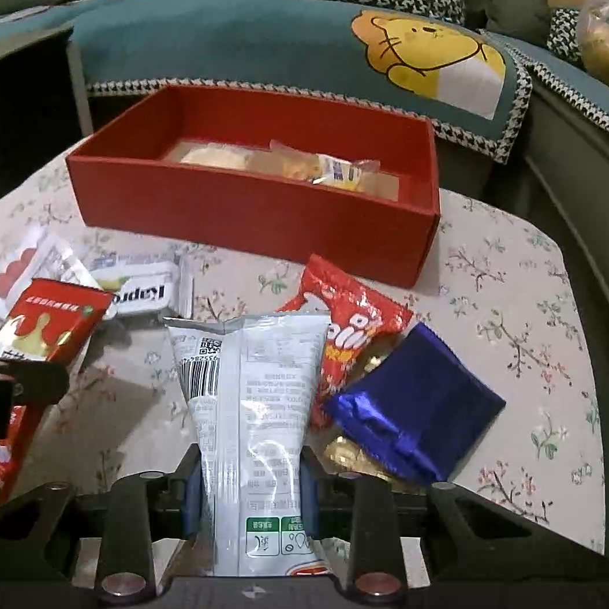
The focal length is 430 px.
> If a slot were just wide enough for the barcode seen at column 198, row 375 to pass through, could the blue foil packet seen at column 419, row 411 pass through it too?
no
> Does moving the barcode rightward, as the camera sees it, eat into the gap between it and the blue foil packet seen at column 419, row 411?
yes
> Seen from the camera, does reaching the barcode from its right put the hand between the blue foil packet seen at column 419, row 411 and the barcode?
yes
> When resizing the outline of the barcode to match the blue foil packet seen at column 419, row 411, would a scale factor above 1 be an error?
no
